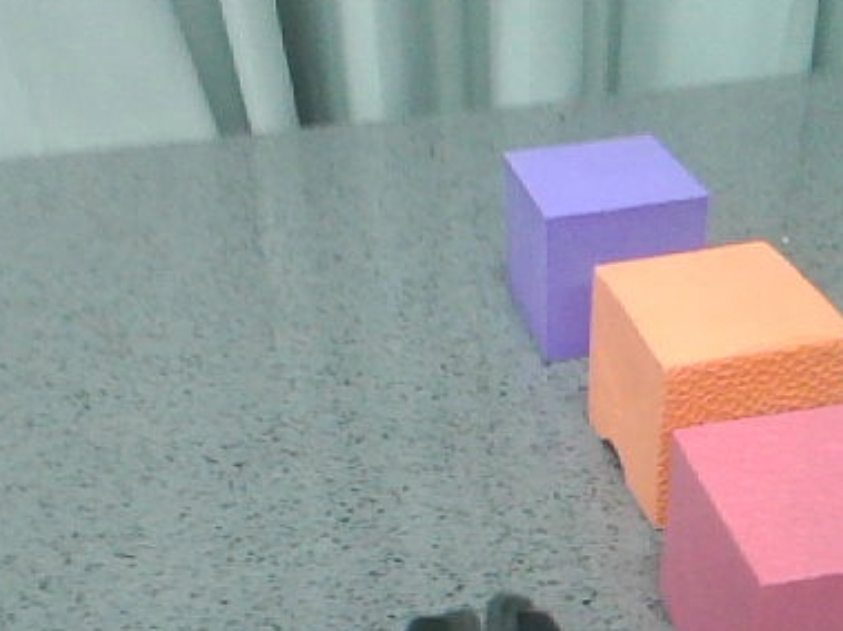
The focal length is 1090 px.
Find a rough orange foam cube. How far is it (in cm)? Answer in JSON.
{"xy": [706, 336], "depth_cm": 31.1}
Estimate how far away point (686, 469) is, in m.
0.269
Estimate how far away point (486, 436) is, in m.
0.376
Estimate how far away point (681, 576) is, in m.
0.287
